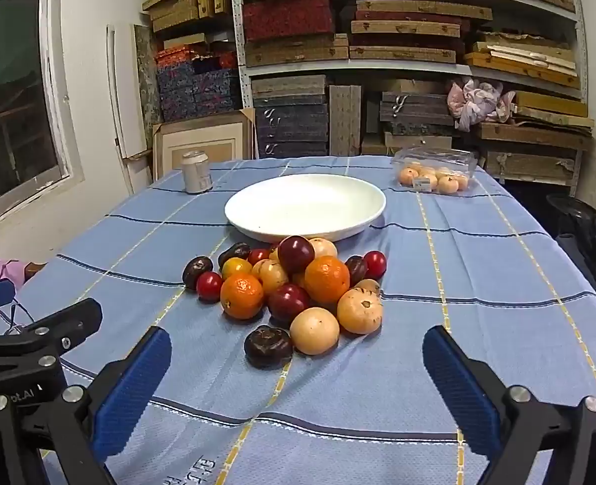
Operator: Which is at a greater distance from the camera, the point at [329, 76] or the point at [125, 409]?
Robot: the point at [329, 76]
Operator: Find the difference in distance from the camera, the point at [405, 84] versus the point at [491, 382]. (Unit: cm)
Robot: about 124cm
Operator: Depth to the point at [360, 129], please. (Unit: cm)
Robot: about 150cm
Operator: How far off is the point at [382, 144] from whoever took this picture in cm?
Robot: about 146cm
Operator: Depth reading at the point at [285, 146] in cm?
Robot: about 160cm
